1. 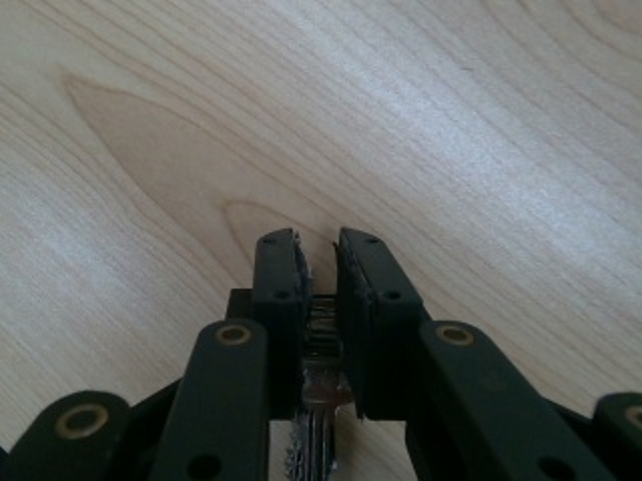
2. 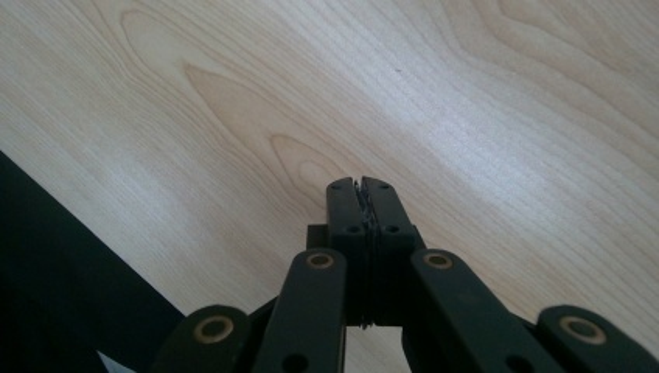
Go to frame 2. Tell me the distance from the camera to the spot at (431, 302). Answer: About 61 millimetres.
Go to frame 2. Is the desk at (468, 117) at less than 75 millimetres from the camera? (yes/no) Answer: No.
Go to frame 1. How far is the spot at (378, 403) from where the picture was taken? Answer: About 78 millimetres.
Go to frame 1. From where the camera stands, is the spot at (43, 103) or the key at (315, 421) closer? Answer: The key at (315, 421).
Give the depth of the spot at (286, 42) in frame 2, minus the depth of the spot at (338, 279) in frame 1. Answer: 73 millimetres.
